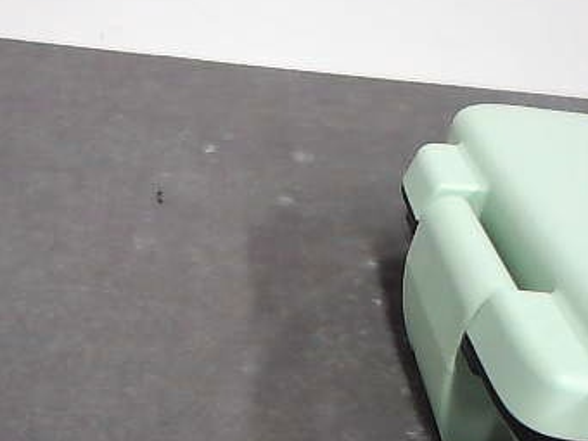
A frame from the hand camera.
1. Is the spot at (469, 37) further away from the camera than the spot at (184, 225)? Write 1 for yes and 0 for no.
1
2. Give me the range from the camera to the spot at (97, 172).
474 mm
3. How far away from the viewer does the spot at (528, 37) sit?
727 mm
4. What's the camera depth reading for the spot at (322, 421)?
306 mm
